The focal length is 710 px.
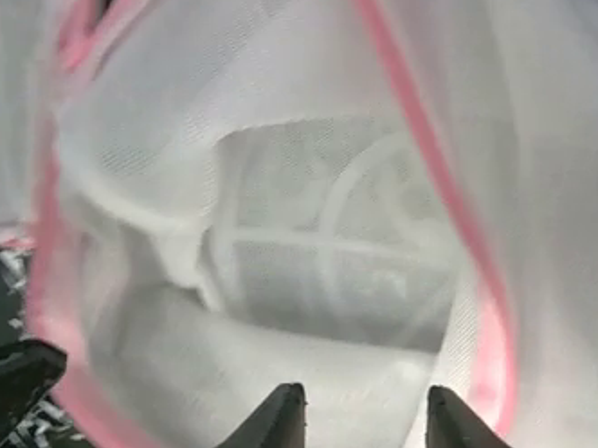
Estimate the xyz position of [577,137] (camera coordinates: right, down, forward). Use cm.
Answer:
(5.8, -1.8, 14.6)

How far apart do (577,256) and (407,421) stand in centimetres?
8.4

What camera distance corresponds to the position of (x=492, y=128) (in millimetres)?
152

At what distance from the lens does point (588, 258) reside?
152mm

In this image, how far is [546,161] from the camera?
0.495 feet

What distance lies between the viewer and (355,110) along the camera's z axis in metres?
0.147

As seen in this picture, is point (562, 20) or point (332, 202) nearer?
point (562, 20)

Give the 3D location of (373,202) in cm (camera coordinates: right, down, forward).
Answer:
(2.2, -0.6, 20.6)

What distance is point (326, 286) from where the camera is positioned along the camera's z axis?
227mm

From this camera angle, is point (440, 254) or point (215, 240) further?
point (215, 240)

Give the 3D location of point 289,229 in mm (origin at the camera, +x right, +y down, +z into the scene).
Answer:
(-3, 2, 224)

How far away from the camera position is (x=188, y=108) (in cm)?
15.7

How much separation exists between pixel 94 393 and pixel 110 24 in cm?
10.8

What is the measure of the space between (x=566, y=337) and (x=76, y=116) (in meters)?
0.127

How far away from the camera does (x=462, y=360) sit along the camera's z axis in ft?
0.583

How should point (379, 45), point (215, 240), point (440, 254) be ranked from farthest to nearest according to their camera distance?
point (215, 240) → point (440, 254) → point (379, 45)

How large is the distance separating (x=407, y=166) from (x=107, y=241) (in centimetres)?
8.7

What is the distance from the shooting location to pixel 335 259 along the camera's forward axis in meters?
0.221

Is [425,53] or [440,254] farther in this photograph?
[440,254]

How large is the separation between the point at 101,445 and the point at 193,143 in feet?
0.352

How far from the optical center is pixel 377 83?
144 millimetres

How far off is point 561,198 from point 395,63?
0.154 feet

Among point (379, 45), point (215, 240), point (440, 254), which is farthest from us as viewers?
point (215, 240)
